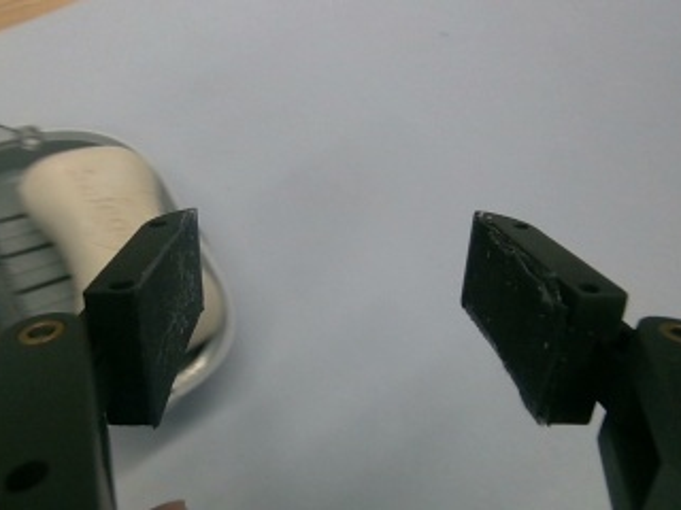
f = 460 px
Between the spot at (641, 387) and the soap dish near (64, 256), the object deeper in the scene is the soap dish near (64, 256).
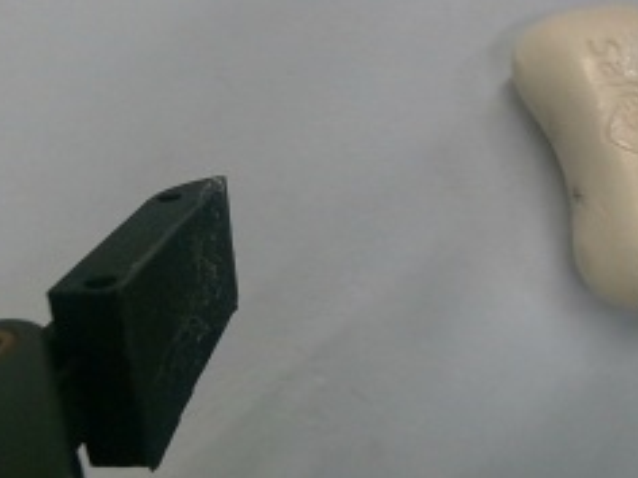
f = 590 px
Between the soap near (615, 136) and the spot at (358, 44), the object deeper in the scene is the spot at (358, 44).
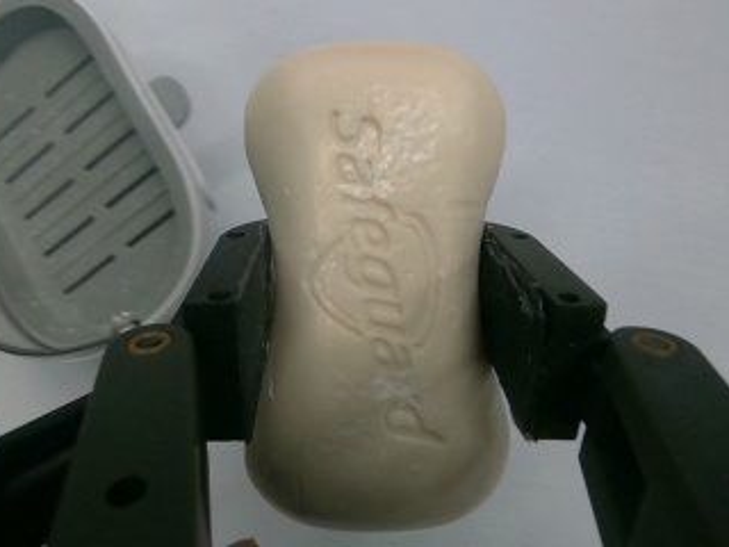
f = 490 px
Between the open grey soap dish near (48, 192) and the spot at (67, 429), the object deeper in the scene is the open grey soap dish near (48, 192).
